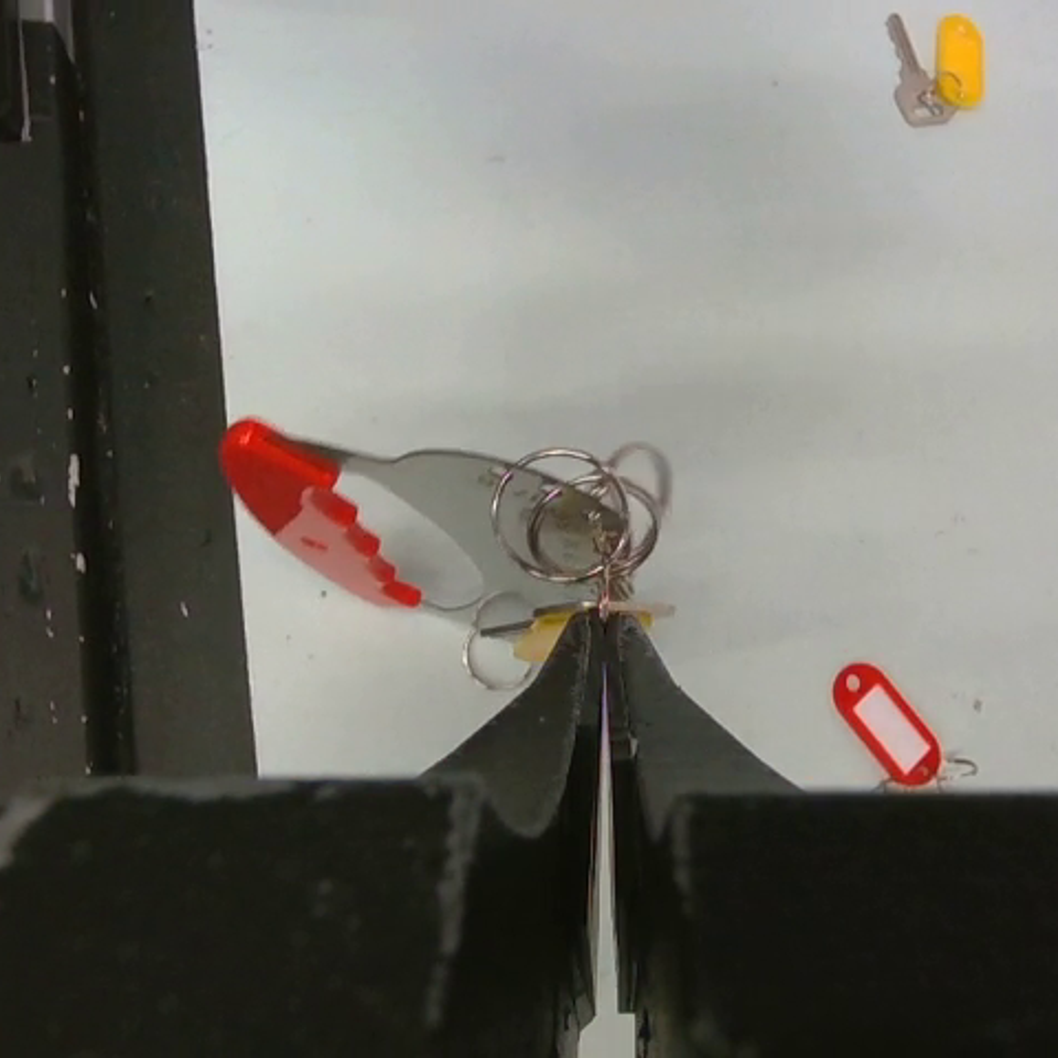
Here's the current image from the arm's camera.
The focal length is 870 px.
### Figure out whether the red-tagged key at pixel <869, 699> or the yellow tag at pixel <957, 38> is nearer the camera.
red-tagged key

